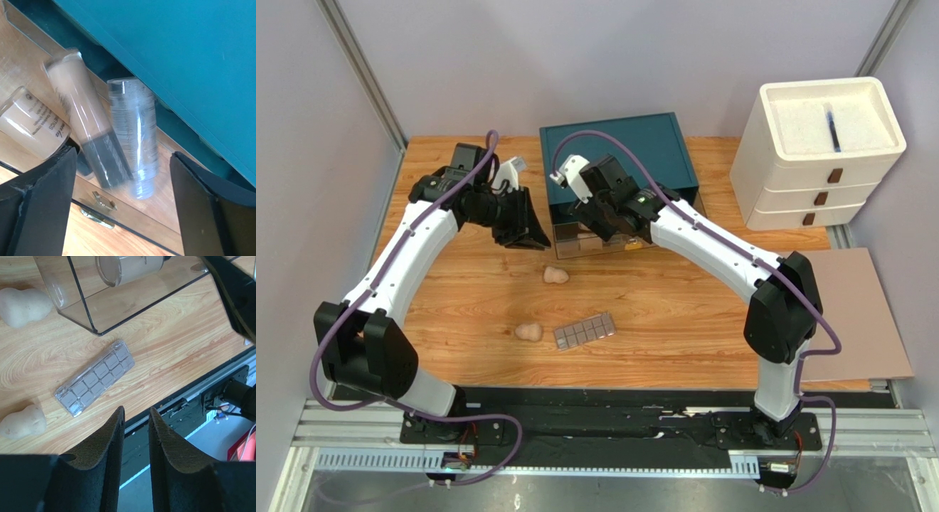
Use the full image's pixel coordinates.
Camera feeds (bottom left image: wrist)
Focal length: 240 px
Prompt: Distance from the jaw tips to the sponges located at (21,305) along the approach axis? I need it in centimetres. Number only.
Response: 12.6

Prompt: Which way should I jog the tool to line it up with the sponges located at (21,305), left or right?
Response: left

